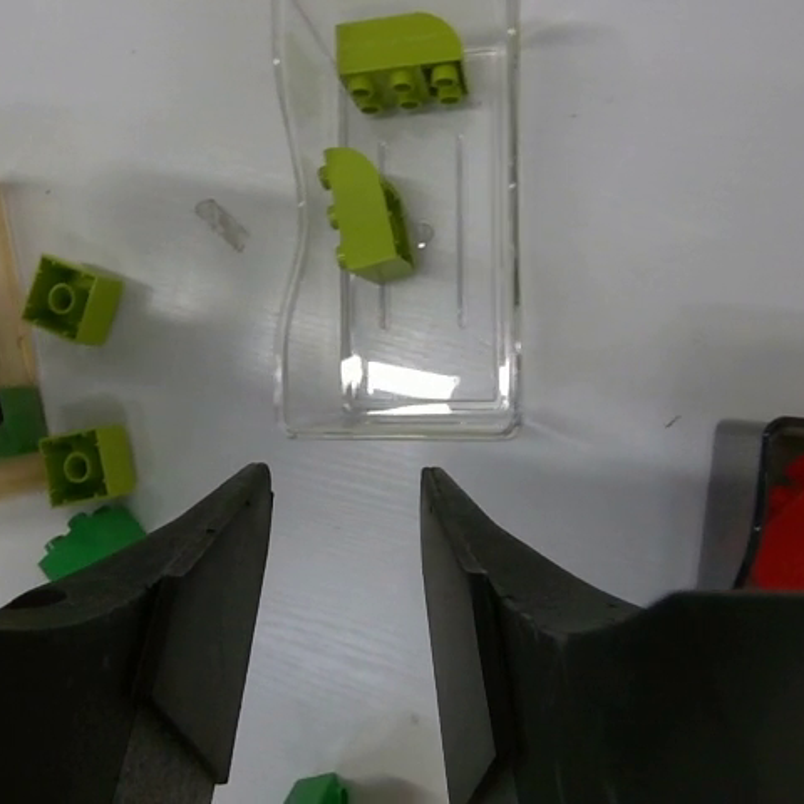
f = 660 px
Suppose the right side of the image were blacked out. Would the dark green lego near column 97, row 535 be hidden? no
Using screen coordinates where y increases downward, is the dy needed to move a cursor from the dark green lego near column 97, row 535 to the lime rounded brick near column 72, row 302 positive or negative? negative
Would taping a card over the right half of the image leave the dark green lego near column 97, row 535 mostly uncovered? yes
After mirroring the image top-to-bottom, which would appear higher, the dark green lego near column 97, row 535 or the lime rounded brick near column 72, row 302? the dark green lego
